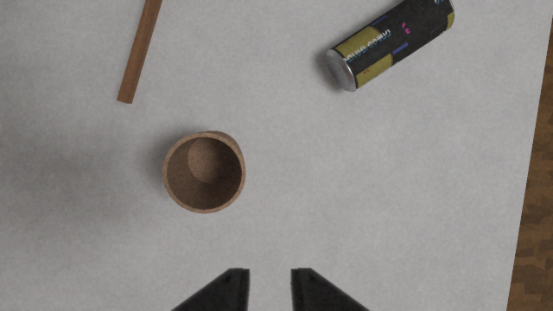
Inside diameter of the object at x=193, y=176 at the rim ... 6.4 cm
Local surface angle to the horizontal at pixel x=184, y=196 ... 89°
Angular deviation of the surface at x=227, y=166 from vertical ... 90°
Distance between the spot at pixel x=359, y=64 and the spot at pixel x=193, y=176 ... 21.7 cm
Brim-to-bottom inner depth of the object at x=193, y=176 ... 9.5 cm
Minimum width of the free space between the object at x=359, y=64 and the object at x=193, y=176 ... 13.3 cm
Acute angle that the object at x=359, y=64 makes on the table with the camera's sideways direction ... 33°
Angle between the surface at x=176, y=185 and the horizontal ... 89°
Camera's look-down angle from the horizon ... 81°
